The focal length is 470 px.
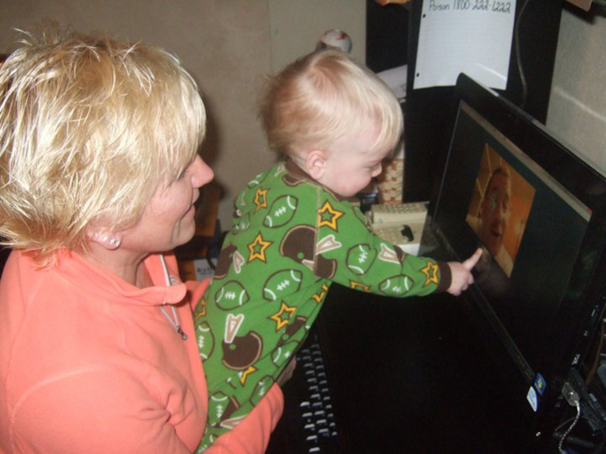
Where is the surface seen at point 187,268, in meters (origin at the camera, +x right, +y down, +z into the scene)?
(-0.42, 0.15, 1.70)

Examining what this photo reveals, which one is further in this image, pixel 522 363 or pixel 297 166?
pixel 297 166

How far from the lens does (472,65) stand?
98 cm

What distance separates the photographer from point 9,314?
59cm

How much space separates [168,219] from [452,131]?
530 millimetres

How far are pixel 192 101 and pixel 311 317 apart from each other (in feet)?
1.56

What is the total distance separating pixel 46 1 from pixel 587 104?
1.55 meters

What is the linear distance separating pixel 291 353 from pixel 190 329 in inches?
7.7

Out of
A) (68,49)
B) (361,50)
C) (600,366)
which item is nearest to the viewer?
(68,49)

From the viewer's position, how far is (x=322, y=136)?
0.87 m

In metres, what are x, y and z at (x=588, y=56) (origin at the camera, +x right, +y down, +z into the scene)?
(0.53, -0.32, 0.87)

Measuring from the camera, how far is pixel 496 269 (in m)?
0.74

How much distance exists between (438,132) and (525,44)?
264 mm

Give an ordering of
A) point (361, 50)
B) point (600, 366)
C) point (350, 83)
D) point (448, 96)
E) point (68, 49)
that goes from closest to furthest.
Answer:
point (68, 49), point (600, 366), point (350, 83), point (448, 96), point (361, 50)

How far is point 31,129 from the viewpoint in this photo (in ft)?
1.73

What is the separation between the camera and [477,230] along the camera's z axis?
81 centimetres

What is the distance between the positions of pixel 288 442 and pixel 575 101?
84cm

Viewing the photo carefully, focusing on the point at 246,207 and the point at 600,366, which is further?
the point at 246,207

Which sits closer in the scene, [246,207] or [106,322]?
[106,322]

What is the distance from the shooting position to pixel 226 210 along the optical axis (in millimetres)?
1999

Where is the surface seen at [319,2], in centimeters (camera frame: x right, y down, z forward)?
(5, -72, 151)

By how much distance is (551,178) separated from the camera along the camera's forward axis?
0.57 meters

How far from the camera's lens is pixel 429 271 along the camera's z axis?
86 cm
